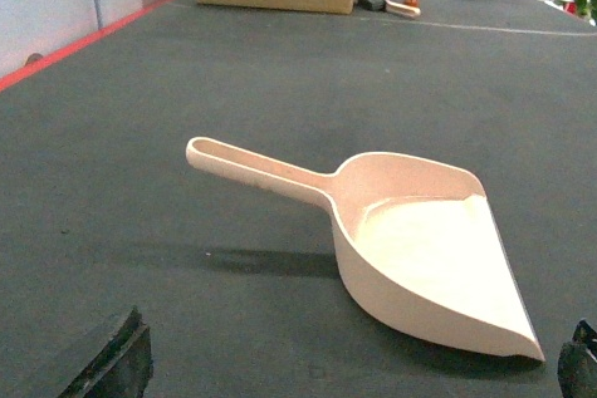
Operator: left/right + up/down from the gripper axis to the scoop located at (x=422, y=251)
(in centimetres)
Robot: 8.5 centimetres to the right, 20.9 centimetres down.
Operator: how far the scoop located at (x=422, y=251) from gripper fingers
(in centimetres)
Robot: 37.5 centimetres.
